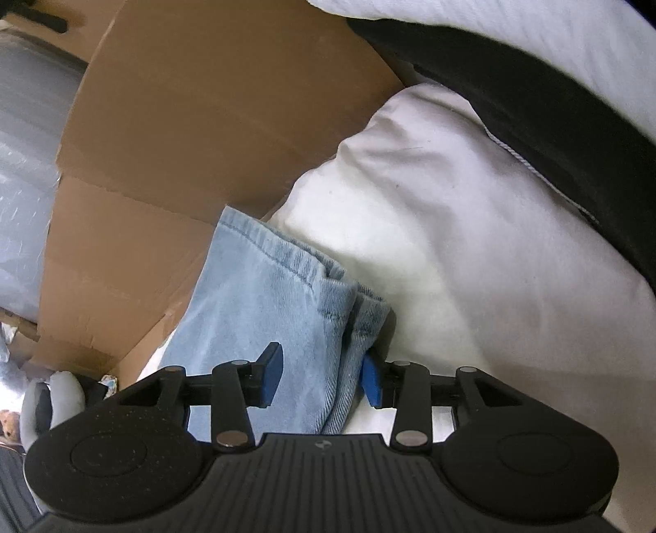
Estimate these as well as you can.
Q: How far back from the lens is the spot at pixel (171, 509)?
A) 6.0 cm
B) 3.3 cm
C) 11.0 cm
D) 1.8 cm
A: B) 3.3 cm
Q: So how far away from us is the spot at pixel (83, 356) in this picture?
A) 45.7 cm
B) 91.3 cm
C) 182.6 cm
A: A) 45.7 cm
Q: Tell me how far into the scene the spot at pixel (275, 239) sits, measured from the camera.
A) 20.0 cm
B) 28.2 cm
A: A) 20.0 cm
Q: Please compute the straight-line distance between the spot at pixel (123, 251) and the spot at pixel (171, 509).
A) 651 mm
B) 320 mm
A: B) 320 mm
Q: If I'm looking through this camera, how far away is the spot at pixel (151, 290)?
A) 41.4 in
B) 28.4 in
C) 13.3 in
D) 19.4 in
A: C) 13.3 in
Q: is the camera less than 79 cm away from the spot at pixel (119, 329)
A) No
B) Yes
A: B) Yes
